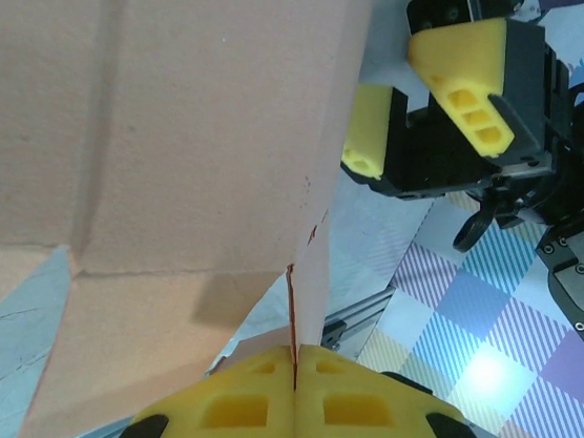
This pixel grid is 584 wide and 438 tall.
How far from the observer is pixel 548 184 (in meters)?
0.248

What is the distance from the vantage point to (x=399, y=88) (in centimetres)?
34.2

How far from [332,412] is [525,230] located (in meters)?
0.670

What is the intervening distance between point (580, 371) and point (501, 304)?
0.450 feet

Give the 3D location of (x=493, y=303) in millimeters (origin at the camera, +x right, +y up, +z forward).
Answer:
(327, -136, 669)

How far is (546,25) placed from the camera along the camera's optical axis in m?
0.630

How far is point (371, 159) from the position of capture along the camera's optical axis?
237 millimetres

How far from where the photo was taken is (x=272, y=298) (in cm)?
35.8

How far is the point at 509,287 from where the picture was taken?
0.656m

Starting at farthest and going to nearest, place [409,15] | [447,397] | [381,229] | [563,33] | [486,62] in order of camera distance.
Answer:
[447,397] → [563,33] → [381,229] → [409,15] → [486,62]

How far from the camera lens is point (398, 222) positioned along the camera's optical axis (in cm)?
54.0

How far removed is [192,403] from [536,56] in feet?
0.632

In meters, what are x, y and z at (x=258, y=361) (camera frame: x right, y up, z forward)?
(-0.006, -0.028, 0.081)

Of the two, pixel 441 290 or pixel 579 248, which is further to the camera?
pixel 441 290

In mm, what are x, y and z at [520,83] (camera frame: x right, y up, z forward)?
(94, 56, 168)

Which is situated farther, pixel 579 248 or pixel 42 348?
pixel 579 248

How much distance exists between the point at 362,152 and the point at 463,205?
0.519 m

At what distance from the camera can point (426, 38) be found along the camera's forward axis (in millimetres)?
169

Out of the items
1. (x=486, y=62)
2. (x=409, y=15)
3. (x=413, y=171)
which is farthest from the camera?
(x=409, y=15)

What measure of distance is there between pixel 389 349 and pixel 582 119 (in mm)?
595

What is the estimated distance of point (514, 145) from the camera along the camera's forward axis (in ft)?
0.590
